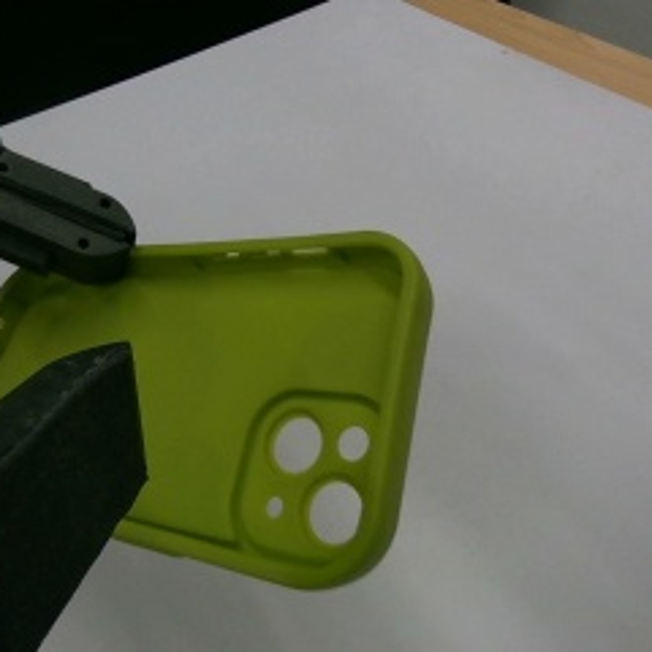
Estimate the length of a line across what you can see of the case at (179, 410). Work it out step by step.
Physical size ≈ 7.5 cm
Endpoints: (143, 545), (224, 243)
Size in pixels = √((224 − 143)² + (545 − 243)²) = 313 px
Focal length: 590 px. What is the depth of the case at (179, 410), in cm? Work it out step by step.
Distance from the camera = focal length × physical size / size in pixels = 590 × 7.5 / 313 = 14.1 cm
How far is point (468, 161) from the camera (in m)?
0.387
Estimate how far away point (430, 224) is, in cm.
34.9
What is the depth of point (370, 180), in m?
0.382
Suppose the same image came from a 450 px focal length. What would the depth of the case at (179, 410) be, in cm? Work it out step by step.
Distance from the camera = focal length × physical size / size in pixels = 450 × 7.5 / 313 = 10.8 cm
